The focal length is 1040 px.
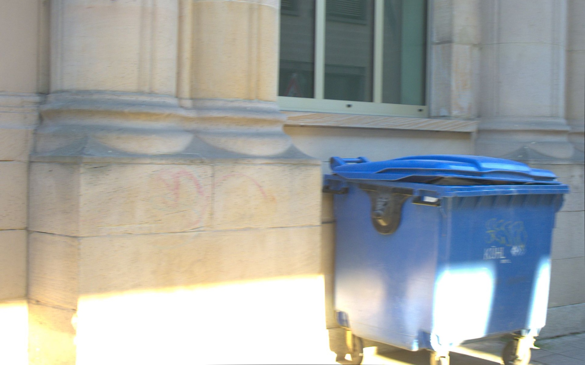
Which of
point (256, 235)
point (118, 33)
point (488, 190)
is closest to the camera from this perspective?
point (118, 33)

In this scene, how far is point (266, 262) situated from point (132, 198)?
3.06ft

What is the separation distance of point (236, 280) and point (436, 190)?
1.39 meters

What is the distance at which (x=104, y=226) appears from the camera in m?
5.02

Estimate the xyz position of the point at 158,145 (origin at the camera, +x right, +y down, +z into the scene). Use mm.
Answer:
(-667, -169, 5265)

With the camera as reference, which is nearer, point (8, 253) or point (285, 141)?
point (8, 253)

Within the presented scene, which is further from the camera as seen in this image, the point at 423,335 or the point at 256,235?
the point at 423,335

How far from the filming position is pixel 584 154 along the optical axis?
8001mm

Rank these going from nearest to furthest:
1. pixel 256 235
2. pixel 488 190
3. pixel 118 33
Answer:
pixel 118 33, pixel 256 235, pixel 488 190

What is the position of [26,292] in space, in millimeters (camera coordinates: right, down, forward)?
(-1337, 573, 5294)

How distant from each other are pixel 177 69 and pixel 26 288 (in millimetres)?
1356

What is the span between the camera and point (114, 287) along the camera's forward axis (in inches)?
199

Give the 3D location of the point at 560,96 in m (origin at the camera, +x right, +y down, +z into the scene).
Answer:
(1.99, -0.60, 7.69)

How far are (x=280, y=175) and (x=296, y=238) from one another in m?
0.38

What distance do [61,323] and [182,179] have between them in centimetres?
93

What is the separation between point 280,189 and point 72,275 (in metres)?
1.30

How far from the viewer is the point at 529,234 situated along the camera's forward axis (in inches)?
250

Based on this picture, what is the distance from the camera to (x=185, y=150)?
541 centimetres

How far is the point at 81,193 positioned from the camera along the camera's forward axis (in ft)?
16.3

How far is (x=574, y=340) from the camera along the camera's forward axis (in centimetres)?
768

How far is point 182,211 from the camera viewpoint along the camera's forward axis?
5.30 meters

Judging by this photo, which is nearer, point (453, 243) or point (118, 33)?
point (118, 33)

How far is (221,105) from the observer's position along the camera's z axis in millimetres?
5693
